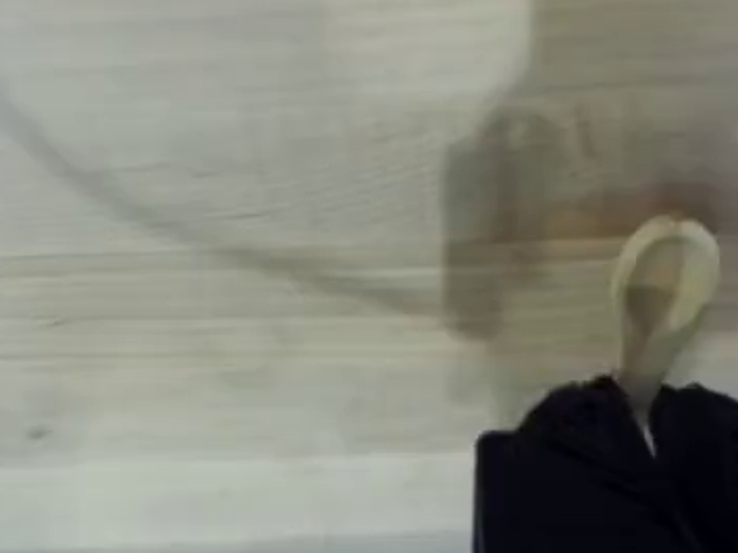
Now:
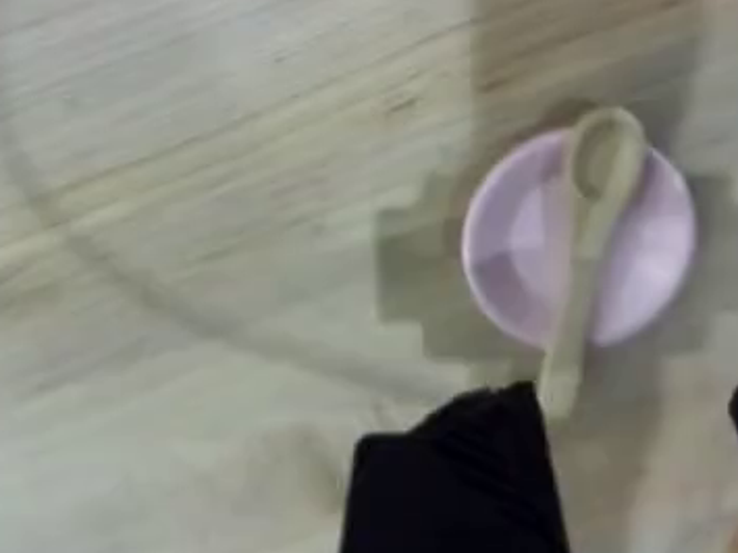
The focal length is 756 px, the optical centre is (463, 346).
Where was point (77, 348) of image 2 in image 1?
out of view
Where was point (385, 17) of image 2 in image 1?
out of view
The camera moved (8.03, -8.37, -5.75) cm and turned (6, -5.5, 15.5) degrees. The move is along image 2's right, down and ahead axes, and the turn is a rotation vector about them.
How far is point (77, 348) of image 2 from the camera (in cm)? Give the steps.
In image 1: out of view, so can't triangulate
Depth by eye ≈ 27.1 cm
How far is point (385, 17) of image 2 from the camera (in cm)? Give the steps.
In image 1: out of view, so can't triangulate
Depth by eye ≈ 22.9 cm
